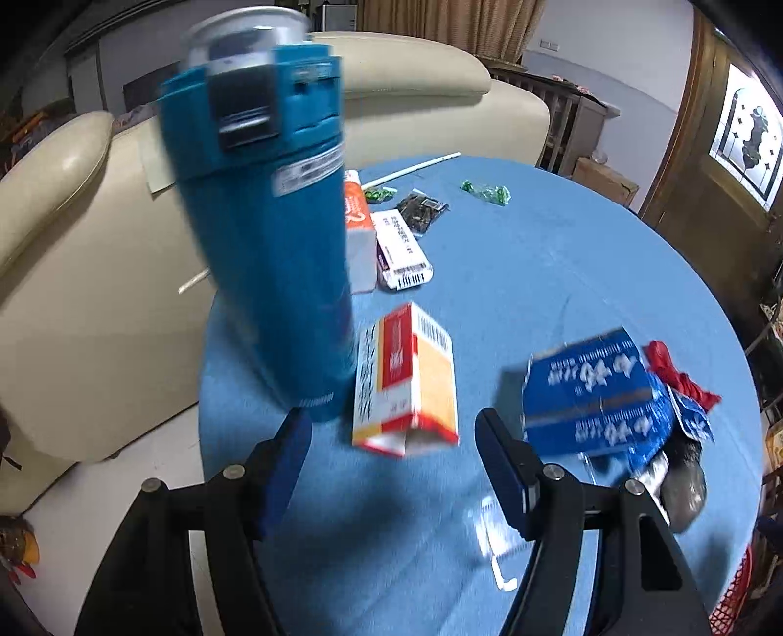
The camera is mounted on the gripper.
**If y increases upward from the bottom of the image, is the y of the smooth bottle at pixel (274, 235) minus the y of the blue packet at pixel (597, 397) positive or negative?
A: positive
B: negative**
A

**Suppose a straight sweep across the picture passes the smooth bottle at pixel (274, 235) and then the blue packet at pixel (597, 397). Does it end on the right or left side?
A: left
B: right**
B

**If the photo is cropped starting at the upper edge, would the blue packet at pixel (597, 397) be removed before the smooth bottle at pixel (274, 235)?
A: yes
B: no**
B

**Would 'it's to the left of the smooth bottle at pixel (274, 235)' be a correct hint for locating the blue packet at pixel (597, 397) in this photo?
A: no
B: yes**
A

